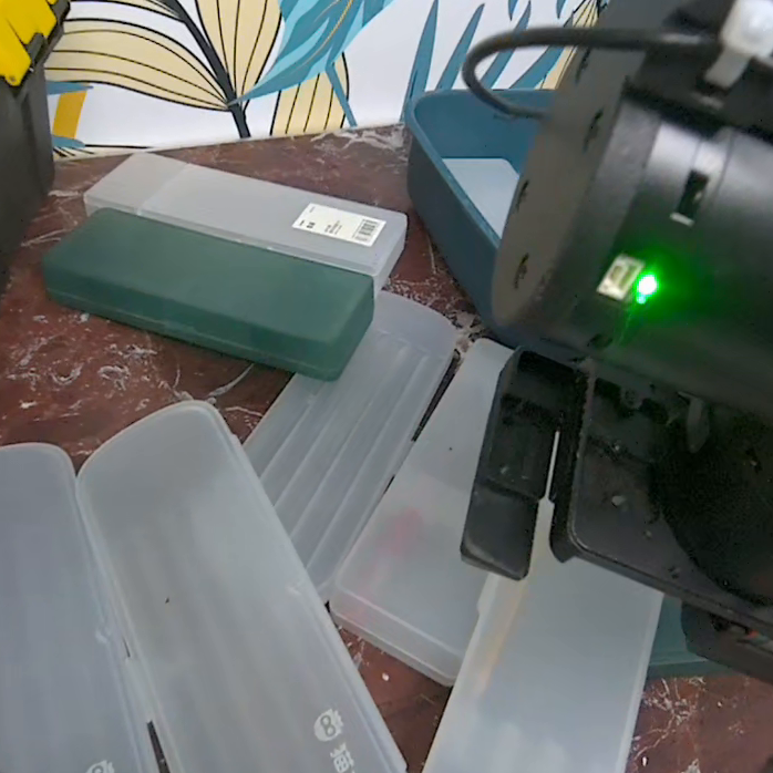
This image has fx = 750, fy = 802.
Moving sideways, through which edge could the green case at (226, 296) leave the frame only after the longer trip: right or left? -> right
Which way should the wrist camera pan, right or left, to bring the green case at (226, 296) to the middle of the image? -> left
